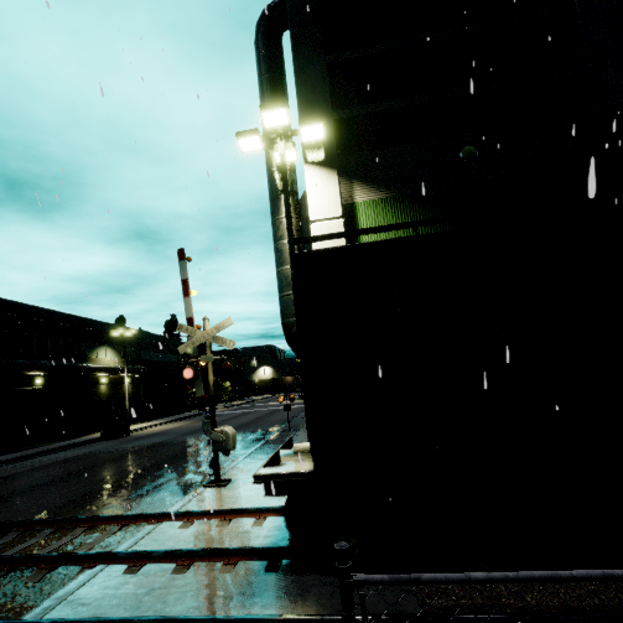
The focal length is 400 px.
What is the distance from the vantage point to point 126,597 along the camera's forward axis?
5296mm

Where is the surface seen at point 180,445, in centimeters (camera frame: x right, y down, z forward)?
(-813, 824, 2331)

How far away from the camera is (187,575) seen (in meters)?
5.86

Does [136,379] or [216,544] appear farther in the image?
[136,379]

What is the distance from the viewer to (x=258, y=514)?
8.24m

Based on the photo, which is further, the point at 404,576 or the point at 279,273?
the point at 279,273

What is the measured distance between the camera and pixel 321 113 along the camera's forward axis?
40.5 ft

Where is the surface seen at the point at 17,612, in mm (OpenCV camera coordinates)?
(-4322, 4420, 5251)

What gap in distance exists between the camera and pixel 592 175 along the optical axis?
215cm

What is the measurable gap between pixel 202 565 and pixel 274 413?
38027 millimetres

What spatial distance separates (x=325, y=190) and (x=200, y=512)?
30.2 feet

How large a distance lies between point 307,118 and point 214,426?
384 inches

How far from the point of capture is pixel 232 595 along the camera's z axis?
5201 mm

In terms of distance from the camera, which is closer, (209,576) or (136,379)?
(209,576)

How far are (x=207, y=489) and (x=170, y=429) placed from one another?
2659 cm

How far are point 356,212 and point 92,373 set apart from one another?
106 feet

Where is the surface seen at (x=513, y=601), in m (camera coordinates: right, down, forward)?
(2.51, 3.65, 4.91)

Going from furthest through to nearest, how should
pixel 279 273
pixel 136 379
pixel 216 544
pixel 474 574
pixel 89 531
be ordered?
pixel 136 379 → pixel 279 273 → pixel 89 531 → pixel 216 544 → pixel 474 574

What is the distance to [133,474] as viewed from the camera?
15414mm

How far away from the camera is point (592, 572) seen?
5.14ft

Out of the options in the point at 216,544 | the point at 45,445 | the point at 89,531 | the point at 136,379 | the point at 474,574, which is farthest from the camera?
the point at 136,379

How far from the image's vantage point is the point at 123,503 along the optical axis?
1125 cm

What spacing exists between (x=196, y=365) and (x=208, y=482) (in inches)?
141
